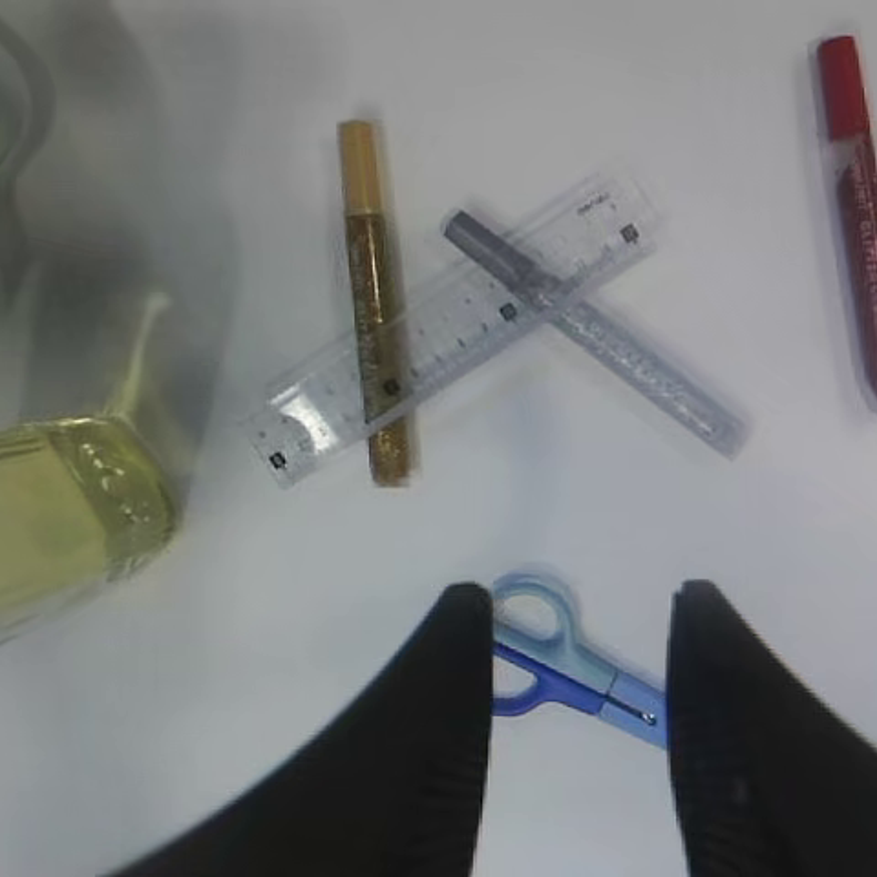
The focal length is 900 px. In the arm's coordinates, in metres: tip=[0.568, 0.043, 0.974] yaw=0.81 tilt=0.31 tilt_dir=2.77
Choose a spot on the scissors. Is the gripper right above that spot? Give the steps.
Scissors: at (581, 680)
Spot straight below the gripper: (639, 448)
Offset right in the image ≈ -0.018 m
Offset up in the image ≈ -0.085 m
Image right, in the arm's axes = (cos(yaw), sin(yaw)) = (cos(0.81), sin(0.81)) = (0.689, 0.724)
Image up, in the arm's axes = (-sin(yaw), cos(yaw)) = (-0.724, 0.689)
Move = offset right · image right + offset up · image up = -0.018 · (0.689, 0.724) + (-0.085) · (-0.724, 0.689) = (0.049, -0.072) m
Target = tip + move = (0.568, 0.043) + (0.049, -0.072) = (0.617, -0.029) m
Distance to move = √(0.049² + (-0.072)²) = 0.087 m
Lined up (within 0.02 m)? 0.087 ≥ 0.02, so no
